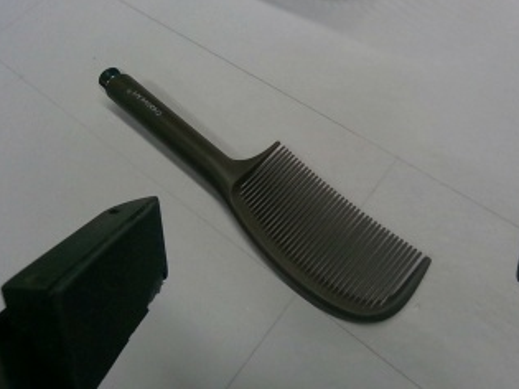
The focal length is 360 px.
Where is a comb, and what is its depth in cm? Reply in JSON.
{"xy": [355, 269], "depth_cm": 18.0}
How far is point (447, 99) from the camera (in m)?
0.22
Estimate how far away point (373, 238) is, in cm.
18.6
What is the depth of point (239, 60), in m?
0.24
